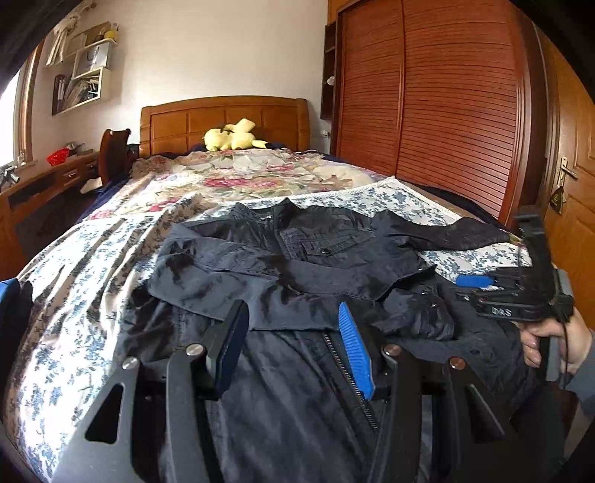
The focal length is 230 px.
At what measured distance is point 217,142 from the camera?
144.5 cm

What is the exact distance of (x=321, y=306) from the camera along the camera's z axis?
10.41 inches

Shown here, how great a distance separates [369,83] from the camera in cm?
115.0

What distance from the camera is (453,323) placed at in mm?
220

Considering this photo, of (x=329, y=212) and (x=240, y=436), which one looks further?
(x=329, y=212)

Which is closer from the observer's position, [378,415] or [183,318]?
[378,415]

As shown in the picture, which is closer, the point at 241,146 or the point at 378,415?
the point at 378,415

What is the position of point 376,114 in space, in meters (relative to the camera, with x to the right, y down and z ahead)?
(0.499, -0.811, 1.169)

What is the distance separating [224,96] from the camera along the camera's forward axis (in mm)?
1546

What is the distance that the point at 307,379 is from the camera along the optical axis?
0.610ft

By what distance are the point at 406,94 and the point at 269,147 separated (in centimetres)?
102.4

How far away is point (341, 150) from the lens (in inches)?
63.86

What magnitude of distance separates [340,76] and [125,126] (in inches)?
71.24

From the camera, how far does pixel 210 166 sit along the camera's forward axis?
1.315 metres

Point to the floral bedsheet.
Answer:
(92, 298)

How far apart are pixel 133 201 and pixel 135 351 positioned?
30.20 inches

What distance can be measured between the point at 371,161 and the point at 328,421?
1435 millimetres

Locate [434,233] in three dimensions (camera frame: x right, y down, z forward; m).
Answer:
(0.352, -0.034, 0.504)
